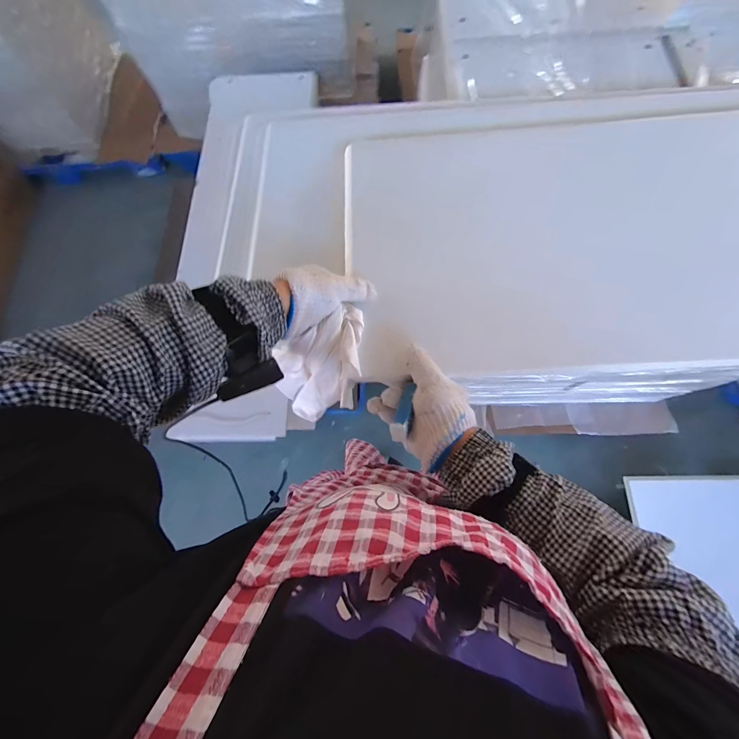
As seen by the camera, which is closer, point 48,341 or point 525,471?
point 48,341

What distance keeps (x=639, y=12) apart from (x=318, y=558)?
1.178 meters

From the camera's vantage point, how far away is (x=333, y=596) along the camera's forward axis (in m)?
0.174

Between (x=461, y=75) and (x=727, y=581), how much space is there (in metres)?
1.773

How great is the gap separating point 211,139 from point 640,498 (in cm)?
215.3

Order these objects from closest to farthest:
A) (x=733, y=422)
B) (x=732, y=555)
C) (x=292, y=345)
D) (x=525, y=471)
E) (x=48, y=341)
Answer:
(x=48, y=341)
(x=525, y=471)
(x=292, y=345)
(x=732, y=555)
(x=733, y=422)

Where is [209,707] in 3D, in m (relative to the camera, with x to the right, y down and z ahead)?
(-0.060, 0.127, 0.123)

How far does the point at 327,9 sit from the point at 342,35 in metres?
0.093

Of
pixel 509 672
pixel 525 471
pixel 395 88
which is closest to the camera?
pixel 509 672

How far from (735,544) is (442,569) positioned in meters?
1.656

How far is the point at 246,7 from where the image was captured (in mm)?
1356

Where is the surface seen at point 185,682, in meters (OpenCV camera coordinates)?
(-0.074, 0.126, 0.133)

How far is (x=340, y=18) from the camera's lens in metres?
1.314

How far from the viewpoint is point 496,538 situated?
0.199 meters

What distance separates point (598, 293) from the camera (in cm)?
133.2

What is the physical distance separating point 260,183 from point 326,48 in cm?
137.8

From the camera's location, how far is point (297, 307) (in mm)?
345

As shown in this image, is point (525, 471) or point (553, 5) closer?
point (525, 471)

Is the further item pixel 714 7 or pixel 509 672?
pixel 714 7

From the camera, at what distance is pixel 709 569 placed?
118.8 cm

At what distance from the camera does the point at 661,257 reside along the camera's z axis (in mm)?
1399

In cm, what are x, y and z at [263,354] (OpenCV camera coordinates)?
(-10.5, -1.5, 32.7)

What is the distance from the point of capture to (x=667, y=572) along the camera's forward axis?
237 millimetres
